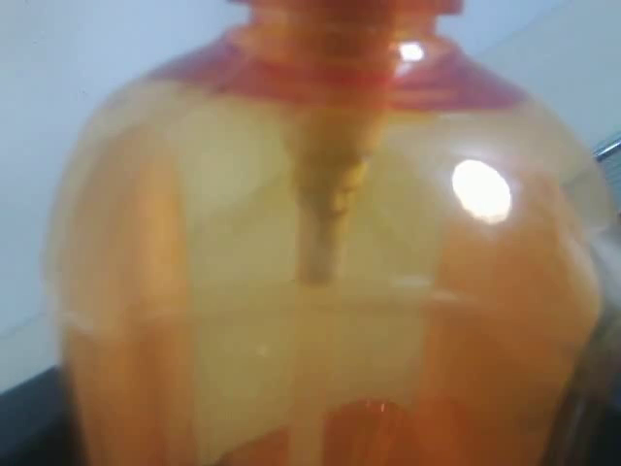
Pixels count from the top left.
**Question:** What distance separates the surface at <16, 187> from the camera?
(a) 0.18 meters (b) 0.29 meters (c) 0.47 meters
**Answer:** c

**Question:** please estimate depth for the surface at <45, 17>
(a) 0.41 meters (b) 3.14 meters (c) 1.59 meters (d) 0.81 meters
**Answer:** a

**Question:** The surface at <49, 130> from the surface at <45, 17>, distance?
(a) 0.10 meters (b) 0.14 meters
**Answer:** a

